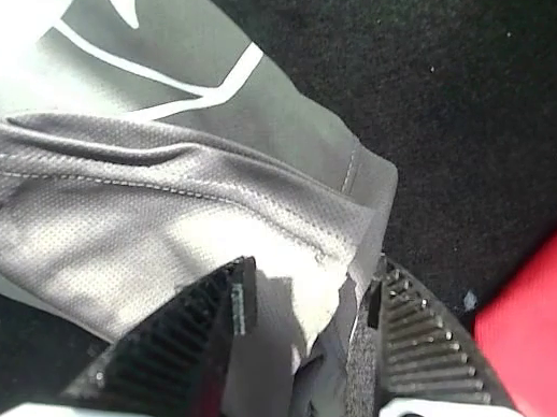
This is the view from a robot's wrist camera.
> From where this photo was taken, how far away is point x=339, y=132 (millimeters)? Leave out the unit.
158
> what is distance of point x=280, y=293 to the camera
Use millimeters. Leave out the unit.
163
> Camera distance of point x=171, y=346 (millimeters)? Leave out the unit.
98
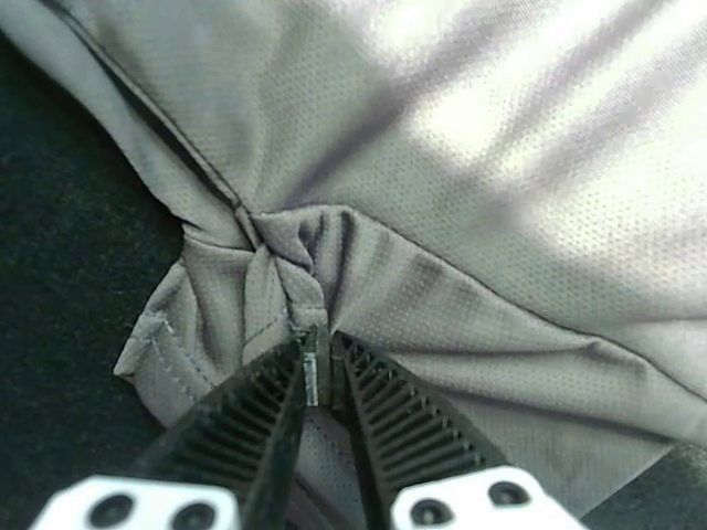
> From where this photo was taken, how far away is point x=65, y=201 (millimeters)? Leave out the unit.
128
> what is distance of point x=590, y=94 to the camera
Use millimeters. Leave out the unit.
115
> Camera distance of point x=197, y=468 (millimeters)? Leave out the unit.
83
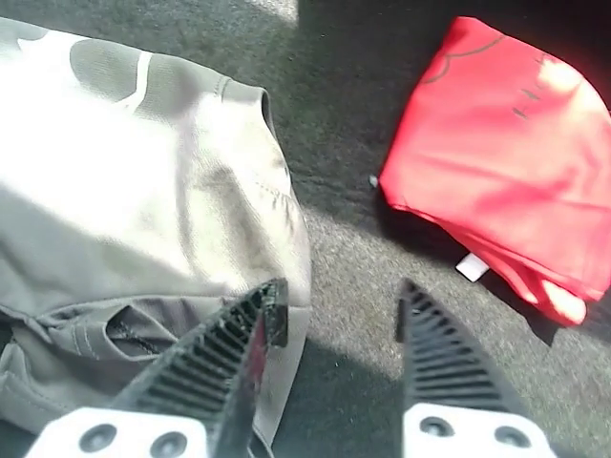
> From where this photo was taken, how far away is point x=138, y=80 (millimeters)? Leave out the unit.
226
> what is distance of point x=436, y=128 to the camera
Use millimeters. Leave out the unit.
263
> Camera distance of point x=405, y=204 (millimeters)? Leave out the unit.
250
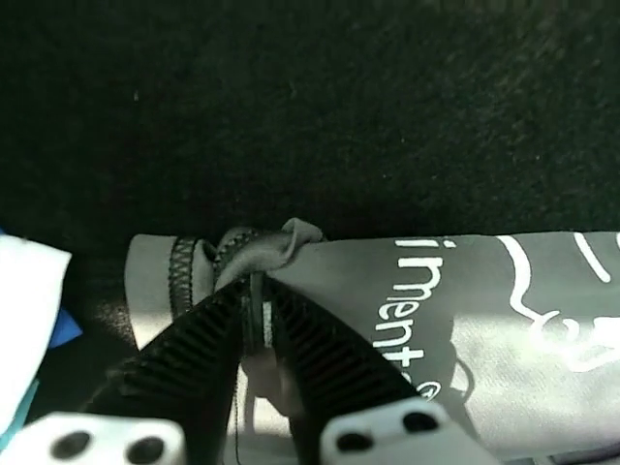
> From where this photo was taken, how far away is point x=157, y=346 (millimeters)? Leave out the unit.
99
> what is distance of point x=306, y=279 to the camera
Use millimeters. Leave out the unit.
131
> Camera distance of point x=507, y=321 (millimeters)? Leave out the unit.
148
